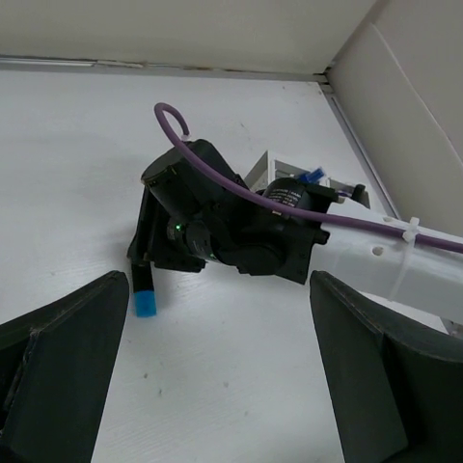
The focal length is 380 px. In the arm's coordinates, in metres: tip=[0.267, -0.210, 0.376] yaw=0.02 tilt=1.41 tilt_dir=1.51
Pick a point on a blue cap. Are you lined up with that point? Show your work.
Blue cap: pixel (145, 298)
Where the gripper would land if it went straight down: (103, 388)
Gap right in the picture ≈ 0.033 m
Gap up in the picture ≈ 0.105 m
Picture right, in the arm's axes = (cos(yaw), sin(yaw)) = (cos(0.02), sin(0.02)) = (1.000, 0.020)
Picture up, in the arm's axes = (-sin(yaw), cos(yaw)) = (-0.020, 1.000)
Move = gap right × picture right + gap up × picture up = 0.033 × (1.000, 0.020) + 0.105 × (-0.020, 1.000) = (0.031, 0.106) m
Target = tip + move = (0.267, -0.210) + (0.031, 0.106) = (0.298, -0.104) m
Length of the move = √(0.031² + 0.106²) = 0.110 m
Lined up (within 0.02 m)? 0.110 ≥ 0.02, so no
